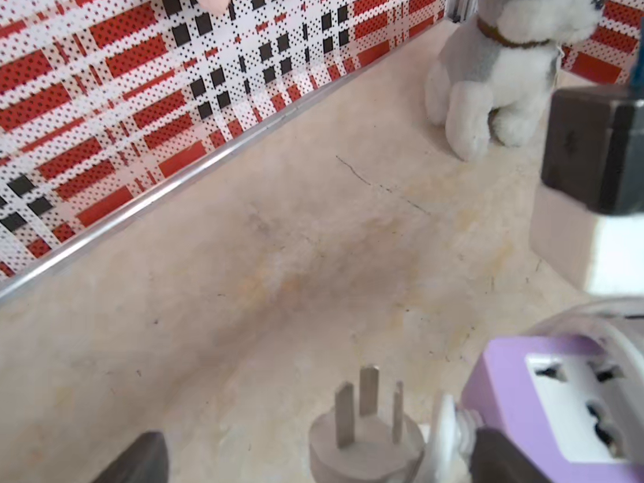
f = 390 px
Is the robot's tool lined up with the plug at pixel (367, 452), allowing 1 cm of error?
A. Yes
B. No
B
